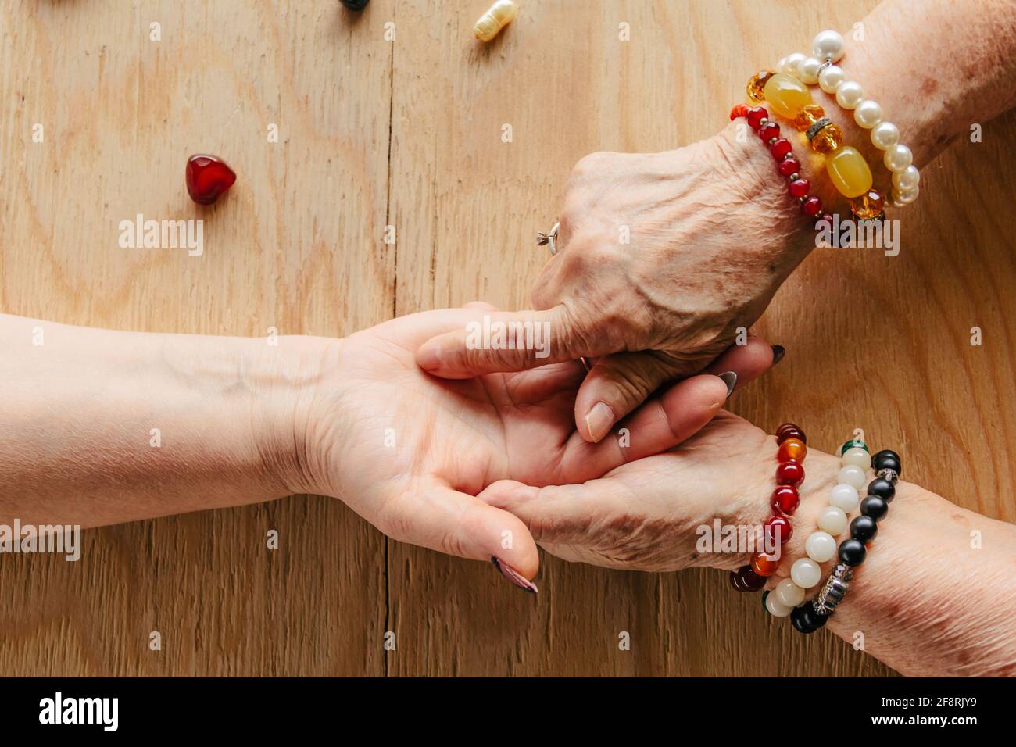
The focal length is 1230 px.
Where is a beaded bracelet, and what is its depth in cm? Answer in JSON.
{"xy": [853, 545], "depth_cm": 42.9}
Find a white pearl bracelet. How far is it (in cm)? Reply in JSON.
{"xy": [860, 108], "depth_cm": 43.3}
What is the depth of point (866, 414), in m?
0.484
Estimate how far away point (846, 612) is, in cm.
43.6
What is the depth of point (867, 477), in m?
0.452
